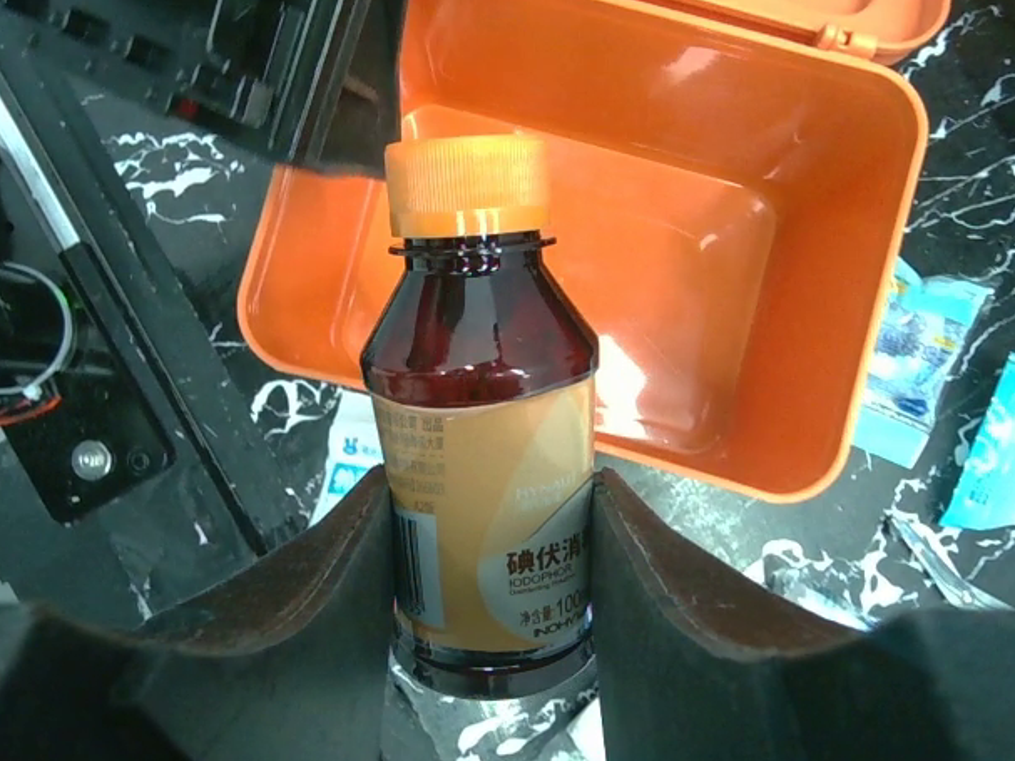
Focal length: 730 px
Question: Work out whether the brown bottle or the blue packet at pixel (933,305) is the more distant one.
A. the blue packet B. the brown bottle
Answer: A

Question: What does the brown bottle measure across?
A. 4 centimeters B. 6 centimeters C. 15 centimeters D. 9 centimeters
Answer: A

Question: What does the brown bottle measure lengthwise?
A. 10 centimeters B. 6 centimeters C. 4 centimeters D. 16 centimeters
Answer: A

